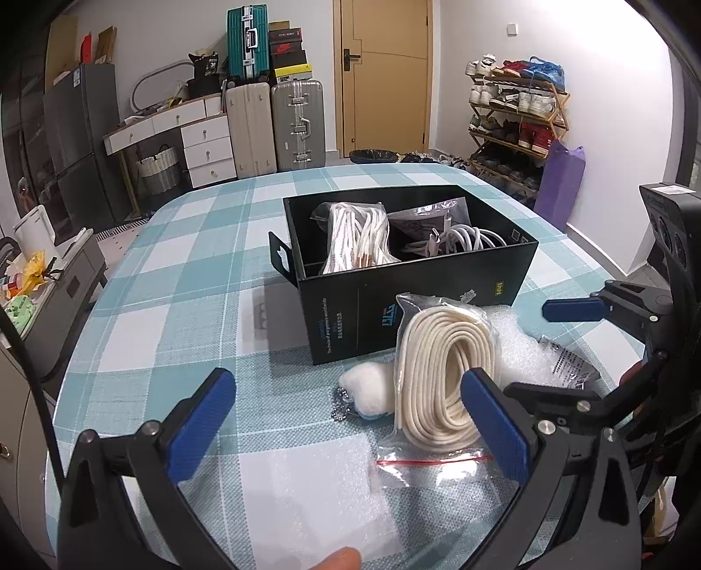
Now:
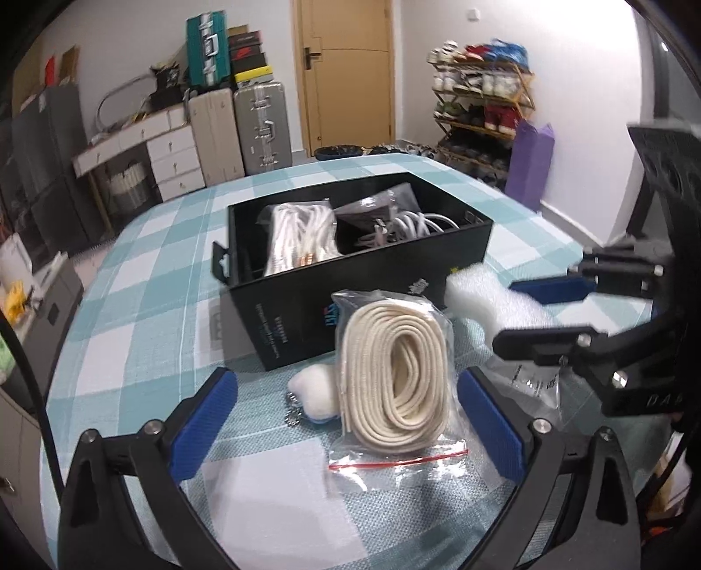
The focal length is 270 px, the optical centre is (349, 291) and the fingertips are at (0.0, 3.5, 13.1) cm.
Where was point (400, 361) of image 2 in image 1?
[453, 365]
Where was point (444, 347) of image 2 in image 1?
[493, 355]
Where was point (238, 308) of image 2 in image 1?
[302, 300]
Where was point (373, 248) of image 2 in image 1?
[430, 257]
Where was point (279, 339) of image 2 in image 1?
[335, 335]
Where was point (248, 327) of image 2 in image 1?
[307, 320]
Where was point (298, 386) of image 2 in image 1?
[351, 383]
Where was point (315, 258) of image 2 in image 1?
[373, 260]
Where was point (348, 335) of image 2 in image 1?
[409, 336]
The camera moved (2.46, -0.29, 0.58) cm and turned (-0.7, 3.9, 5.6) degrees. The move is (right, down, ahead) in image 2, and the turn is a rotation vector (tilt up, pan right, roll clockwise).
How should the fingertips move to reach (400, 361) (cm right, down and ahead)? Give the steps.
In image 1: (453, 365)
Lens distortion: too large to triangulate
Depth by eye ≈ 13.2 cm
Right of the camera ≈ 2.6 cm
Down from the camera ≈ 3.6 cm
Offset = (right, down, depth) - fingertips = (2.6, 3.6, 13.2) - (0.0, 3.5, 13.1) = (2.6, 0.1, 0.1) cm
If I closed now, would that point be between the fingertips? maybe
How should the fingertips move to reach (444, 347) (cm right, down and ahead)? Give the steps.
In image 1: (493, 355)
Lens distortion: too large to triangulate
Depth by eye ≈ 12.9 cm
Right of the camera ≈ 4.8 cm
Down from the camera ≈ 2.9 cm
Offset = (right, down, depth) - fingertips = (4.8, 2.9, 12.9) - (0.0, 3.5, 13.1) = (4.8, -0.6, -0.2) cm
If I closed now, would that point be between the fingertips? maybe
